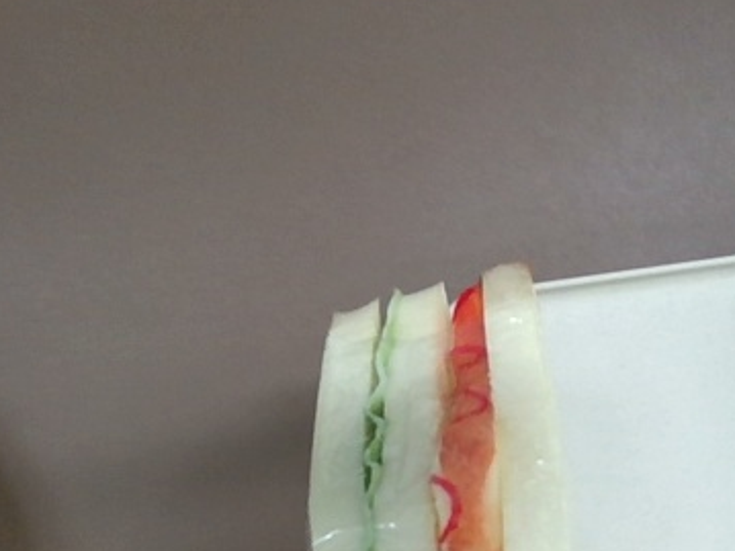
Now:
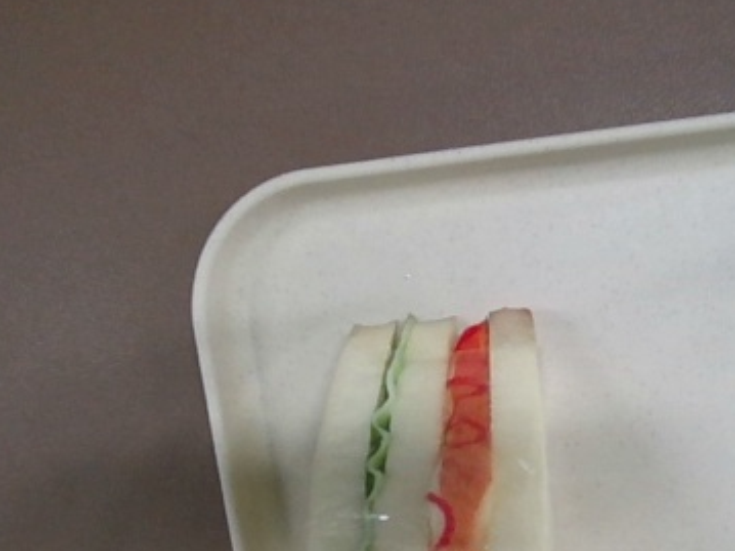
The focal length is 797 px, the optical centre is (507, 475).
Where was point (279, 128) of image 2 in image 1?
[465, 263]
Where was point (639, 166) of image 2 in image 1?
[660, 282]
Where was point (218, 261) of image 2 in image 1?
hidden
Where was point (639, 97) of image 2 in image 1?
[660, 245]
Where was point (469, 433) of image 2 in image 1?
moved
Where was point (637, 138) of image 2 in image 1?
[660, 268]
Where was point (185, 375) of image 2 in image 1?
hidden
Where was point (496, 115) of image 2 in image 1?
[584, 255]
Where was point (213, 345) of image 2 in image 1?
hidden
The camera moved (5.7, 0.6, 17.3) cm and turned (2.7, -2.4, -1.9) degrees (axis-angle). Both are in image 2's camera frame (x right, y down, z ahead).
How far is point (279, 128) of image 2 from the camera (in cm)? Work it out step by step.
Match in image 1: (465, 263)
Lens distortion: small
Without the rotation = (465, 263) rotated by (-2.7, 2.4, 1.9) degrees = (505, 302)
Parallax in x = 505 − 279 = 226 px
Pixels from centre = 505 − 507 = -2 px
Depth = (focal length × move right − pixels from centre × move ahead) / parallax = (797 × 5.7 − (-2) × 17.3) / 226 = (4542.9 − (-34.6)) / 226 = 4577.5 / 226 = 20.3 cm
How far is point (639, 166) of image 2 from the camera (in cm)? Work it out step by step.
Match in image 1: (660, 282)
Lens distortion: small
Without the rotation = (660, 282) rotated by (-2.7, 2.4, 1.9) degrees = (699, 325)
Parallax in y = 325 − 166 = 159 px
Pixels from centre = 325 − 475 = -150 px
Depth = (focal length × move down − pixels from centre × move ahead) / parallax = (797 × 0.6 − (-150) × 17.3) / 159 = (478.2 − (-2595)) / 159 = 3073.2 / 159 = 19.3 cm
